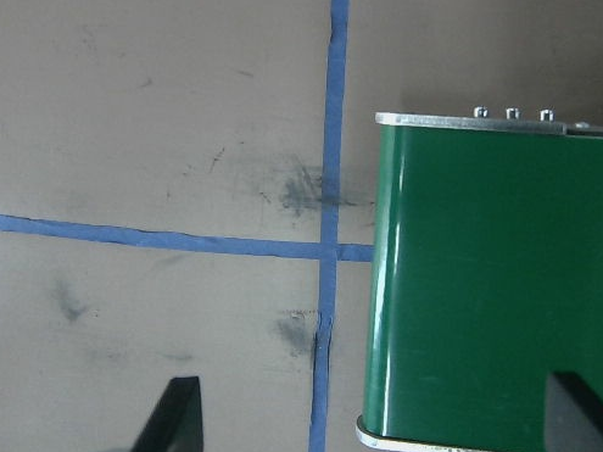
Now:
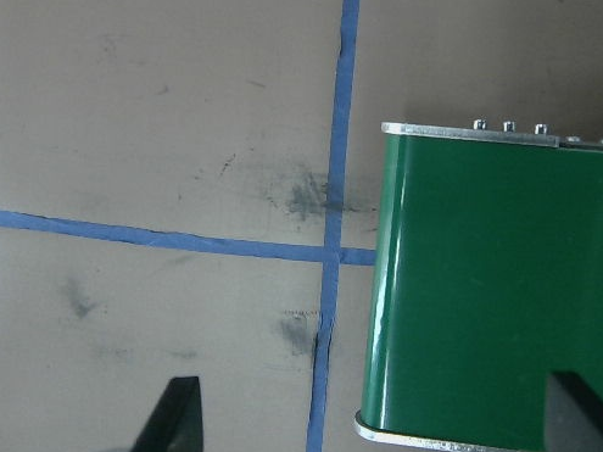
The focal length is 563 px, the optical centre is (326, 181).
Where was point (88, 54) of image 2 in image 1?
[66, 47]
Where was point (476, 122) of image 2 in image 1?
[477, 110]
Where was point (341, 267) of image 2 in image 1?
[339, 264]
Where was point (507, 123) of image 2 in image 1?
[510, 110]
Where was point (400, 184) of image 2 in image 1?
[396, 178]
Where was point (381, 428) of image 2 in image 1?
[384, 434]
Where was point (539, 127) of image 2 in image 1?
[544, 113]
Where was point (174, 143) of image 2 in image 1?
[160, 138]
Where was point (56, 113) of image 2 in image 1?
[36, 110]
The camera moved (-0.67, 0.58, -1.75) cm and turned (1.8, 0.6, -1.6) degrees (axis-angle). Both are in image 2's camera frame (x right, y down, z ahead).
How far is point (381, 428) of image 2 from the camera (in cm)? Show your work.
In image 1: (384, 434)
Lens distortion: small
Corrected for the turn = (384, 434) rotated by (-1.8, -0.6, 1.6) degrees = (371, 457)
Parallax in y = 457 - 428 = 29 px
Pixels from centre = 457 - 181 = 276 px
Depth = (focal length * move down - pixels from centre * move ahead) / parallax = (563 * 0.58 - 276 * (-1.75)) / 29 = (326.54 - (-483)) / 29 = 809.54 / 29 = 27.9 cm
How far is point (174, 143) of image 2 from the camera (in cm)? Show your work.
In image 1: (160, 138)
Lens distortion: small
Corrected for the turn = (160, 138) rotated by (-1.8, -0.6, 1.6) degrees = (155, 151)
Parallax in x = 155 - 174 = -19 px
Pixels from centre = 155 - 326 = -171 px
Depth = (focal length * move right - pixels from centre * move ahead) / parallax = (563 * (-0.67) - (-171) * (-1.75)) / (-19) = (-377.21 - 299.25) / (-19) = -676.46 / (-19) = 35.6 cm
